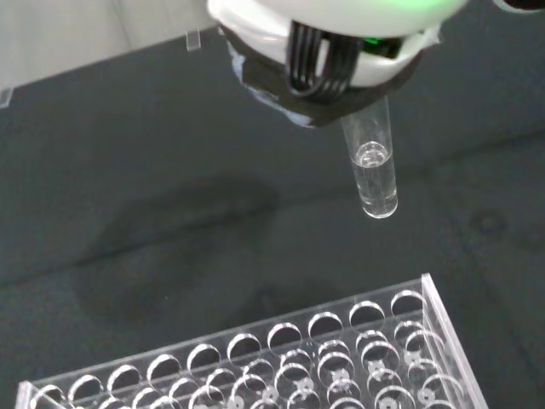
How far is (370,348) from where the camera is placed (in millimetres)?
319

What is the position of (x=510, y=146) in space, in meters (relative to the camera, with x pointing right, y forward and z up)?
(0.197, 0.440, 0.050)

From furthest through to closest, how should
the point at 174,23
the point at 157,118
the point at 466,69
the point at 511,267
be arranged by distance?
the point at 174,23 > the point at 157,118 > the point at 466,69 > the point at 511,267

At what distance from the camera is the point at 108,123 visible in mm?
589

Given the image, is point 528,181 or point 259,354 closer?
point 259,354

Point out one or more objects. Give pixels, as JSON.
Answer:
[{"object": "clear rack", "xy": [282, 366]}, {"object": "test tube", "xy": [376, 175]}]

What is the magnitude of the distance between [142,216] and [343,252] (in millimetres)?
193

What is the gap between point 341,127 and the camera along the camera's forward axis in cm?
50.1

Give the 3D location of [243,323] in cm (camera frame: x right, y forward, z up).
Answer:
(-2.4, 38.7, -8.8)

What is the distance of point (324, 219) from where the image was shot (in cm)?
43.3

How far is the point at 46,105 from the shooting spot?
0.644 metres

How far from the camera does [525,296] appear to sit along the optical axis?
1.158 feet

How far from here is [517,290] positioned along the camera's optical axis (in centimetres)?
35.6

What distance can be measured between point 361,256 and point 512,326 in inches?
4.44

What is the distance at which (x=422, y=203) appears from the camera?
0.422m

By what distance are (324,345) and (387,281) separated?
0.086 m

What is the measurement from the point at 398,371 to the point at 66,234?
328 mm

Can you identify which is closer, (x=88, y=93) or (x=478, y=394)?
(x=478, y=394)
